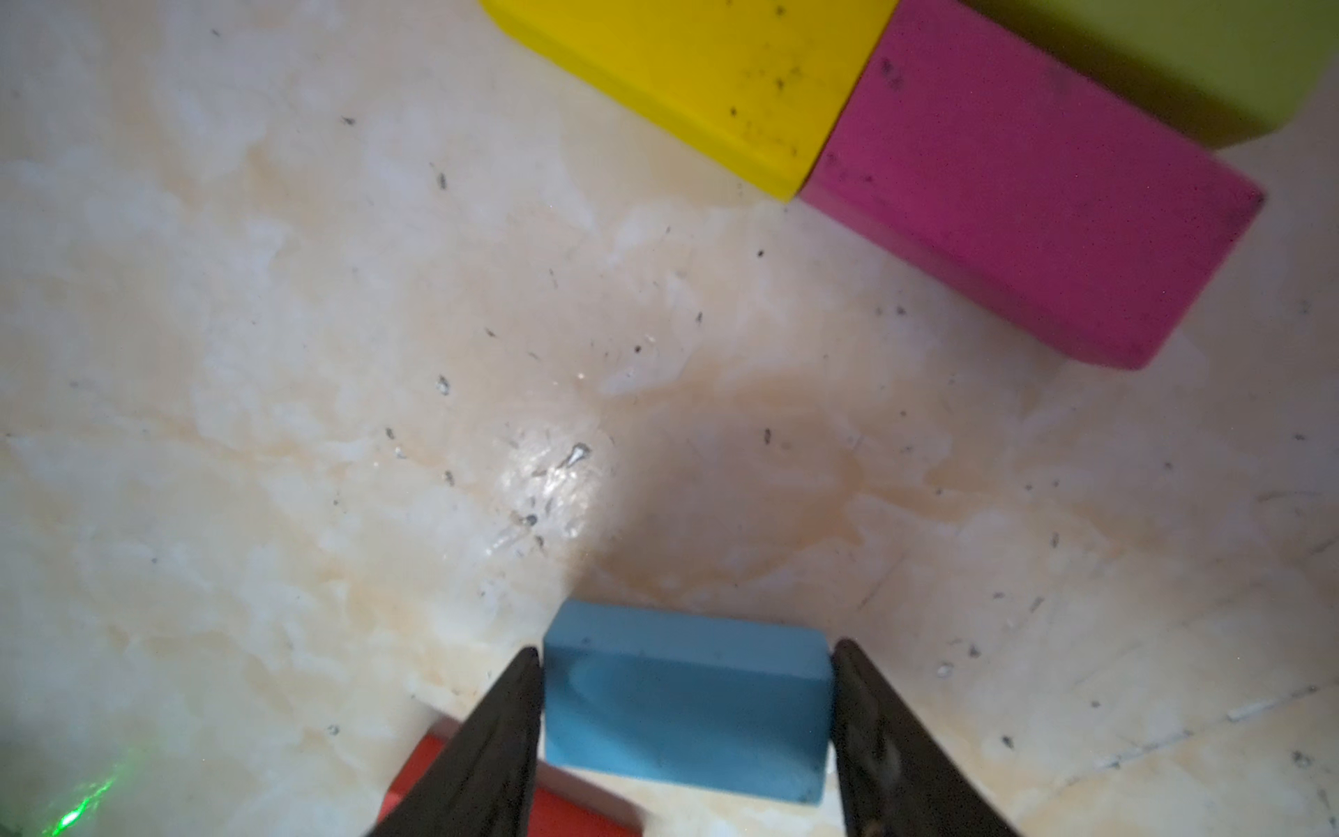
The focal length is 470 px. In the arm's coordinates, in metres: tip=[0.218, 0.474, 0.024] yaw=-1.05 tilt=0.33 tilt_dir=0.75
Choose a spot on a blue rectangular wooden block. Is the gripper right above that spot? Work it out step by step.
Blue rectangular wooden block: at (685, 710)
Spot straight below the gripper: (675, 679)
Gap right in the image ≈ 0.002 m
Gap up in the image ≈ -0.002 m
Image right, in the arm's axes = (cos(yaw), sin(yaw)) = (cos(-1.05), sin(-1.05)) = (0.498, -0.867)
Image up, in the arm's axes = (-sin(yaw), cos(yaw)) = (0.867, 0.498)
Move = gap right × image right + gap up × image up = 0.002 × (0.498, -0.867) + (-0.002) × (0.867, 0.498) = (-0.001, -0.003) m
New position = tip + move = (0.218, 0.474) + (-0.001, -0.003) = (0.217, 0.471) m
Distance to move = √((-0.001)² + (-0.003)²) = 0.003 m
Lined up (within 0.02 m)? 0.003 < 0.02, so yes
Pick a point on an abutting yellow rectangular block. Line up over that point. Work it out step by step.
Abutting yellow rectangular block: at (696, 66)
Spot straight below the gripper: (675, 679)
Gap right in the image ≈ 0.003 m
Gap up in the image ≈ 0.102 m
Image right, in the arm's axes = (cos(yaw), sin(yaw)) = (cos(-1.05), sin(-1.05)) = (0.498, -0.867)
Image up, in the arm's axes = (-sin(yaw), cos(yaw)) = (0.867, 0.498)
Move = gap right × image right + gap up × image up = 0.003 × (0.498, -0.867) + 0.102 × (0.867, 0.498) = (0.090, 0.048) m
New position = tip + move = (0.218, 0.474) + (0.090, 0.048) = (0.308, 0.522) m
Distance to move = √(0.090² + 0.048²) = 0.102 m
Lined up before the move (within 0.02 m)? 0.102 ≥ 0.02, so no
